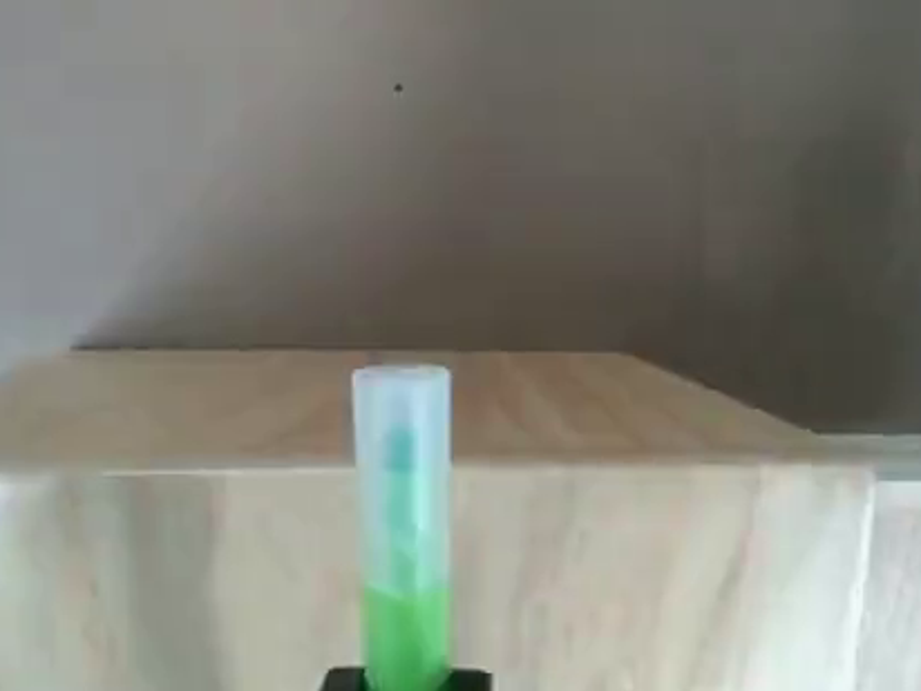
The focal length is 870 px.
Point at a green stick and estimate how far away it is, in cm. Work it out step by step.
Position in the image: (405, 625)
Edge pixels: (363, 661), (448, 661)
Size in pixels = 448 − 363 = 85 px
Real size ≈ 1.4 cm
Distance from the camera = focal length × real size ÷ size in pixels = 870 × 1.4 ÷ 85 = 14.3 cm
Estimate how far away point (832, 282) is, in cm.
41.9
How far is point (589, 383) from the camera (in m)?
0.315
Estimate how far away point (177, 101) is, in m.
0.369
